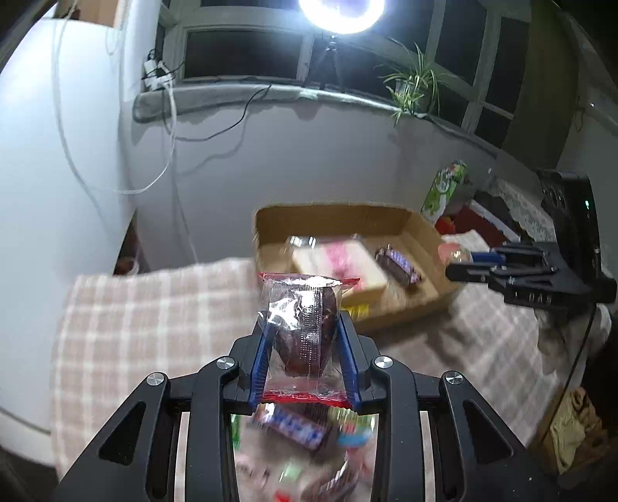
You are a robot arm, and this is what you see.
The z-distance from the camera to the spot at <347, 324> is 4.2 in.
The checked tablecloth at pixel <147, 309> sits 8.9 in from the camera.
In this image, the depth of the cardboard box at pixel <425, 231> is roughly 13.4 in.
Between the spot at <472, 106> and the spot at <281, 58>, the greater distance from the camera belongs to the spot at <472, 106>.
